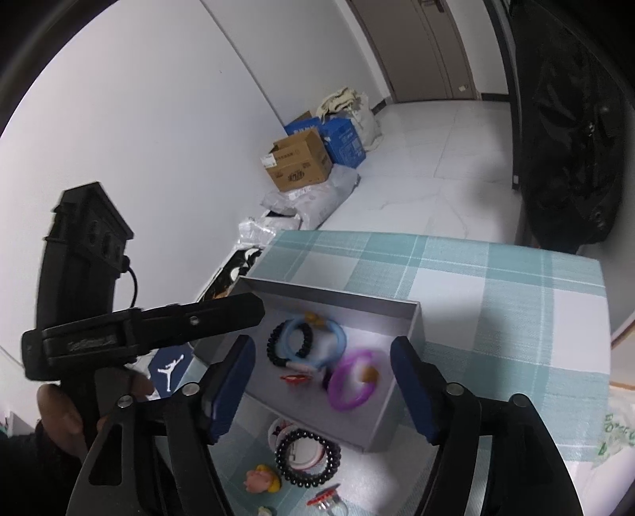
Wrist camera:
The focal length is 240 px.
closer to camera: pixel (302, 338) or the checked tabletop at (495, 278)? the checked tabletop at (495, 278)
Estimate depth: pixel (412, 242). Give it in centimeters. ~25.8cm
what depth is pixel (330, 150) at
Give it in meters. ~1.128m
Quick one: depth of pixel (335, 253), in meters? ~0.298m
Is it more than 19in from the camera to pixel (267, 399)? nope
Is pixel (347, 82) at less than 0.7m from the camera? nope
